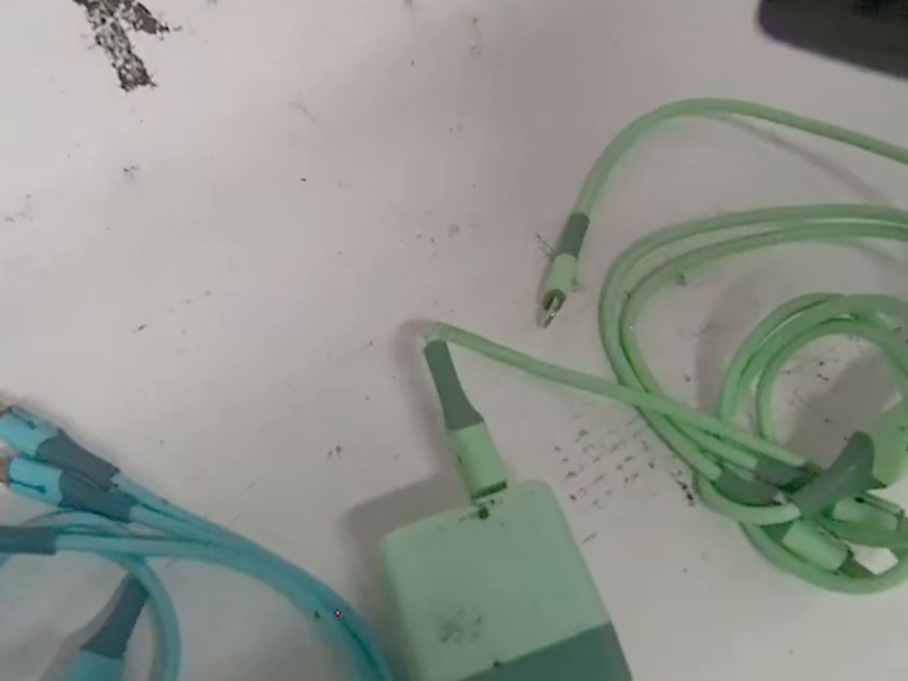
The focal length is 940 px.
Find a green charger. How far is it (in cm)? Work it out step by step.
Position in the image: (497, 606)
Edge pixels: (395, 620), (576, 542)
Span in pixels = sqrt((576 - 395)^2 + (620 - 542)^2) = 197 px
Actual span ≈ 4.1 cm
Depth = focal length * actual span / span in pixels = 940 * 4.1 / 197 = 19.6 cm
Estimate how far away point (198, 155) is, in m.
0.284
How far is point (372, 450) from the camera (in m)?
0.240
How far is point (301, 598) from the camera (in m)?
0.218
